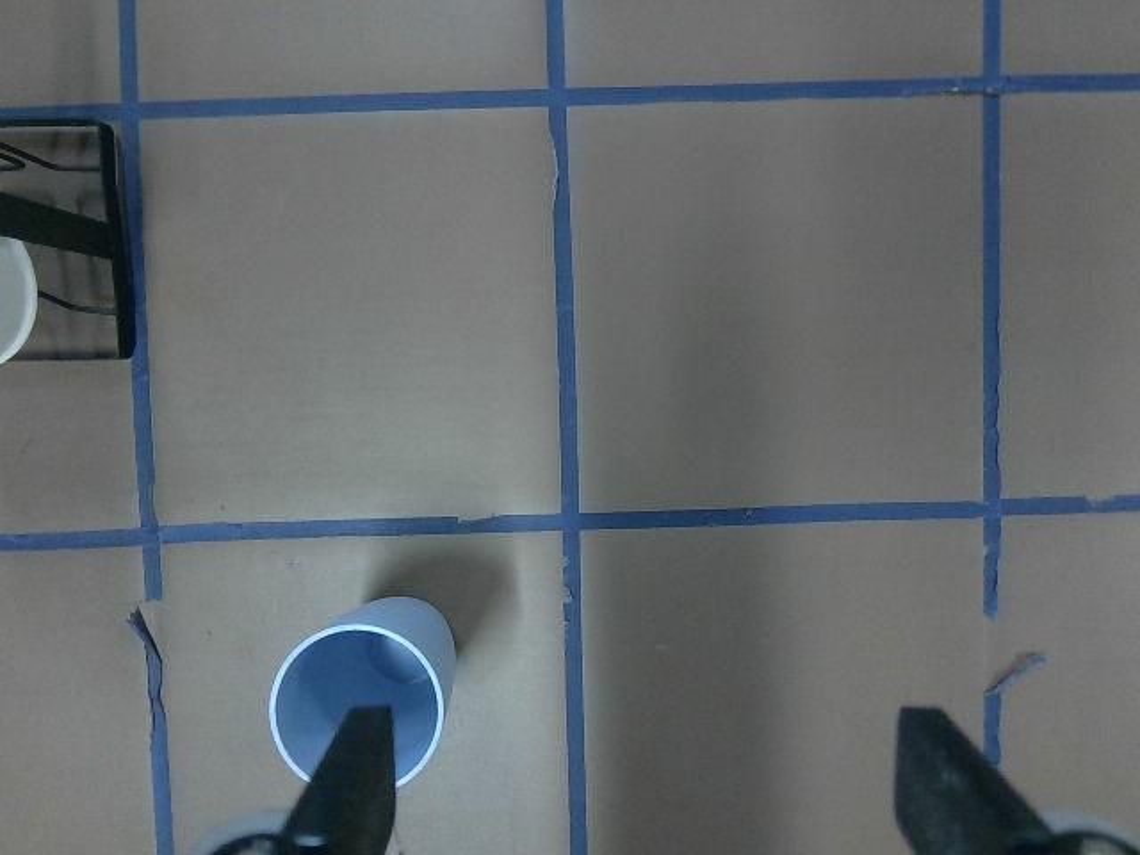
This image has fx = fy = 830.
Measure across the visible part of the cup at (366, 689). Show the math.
Real size ≈ 7.9 cm
Edge pixels: (274, 684), (450, 694)
Size in pixels = √((450 − 274)² + (694 − 684)²) = 176 px
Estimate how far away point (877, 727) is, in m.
0.476
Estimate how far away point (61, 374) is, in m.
0.467
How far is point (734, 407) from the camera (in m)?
0.468
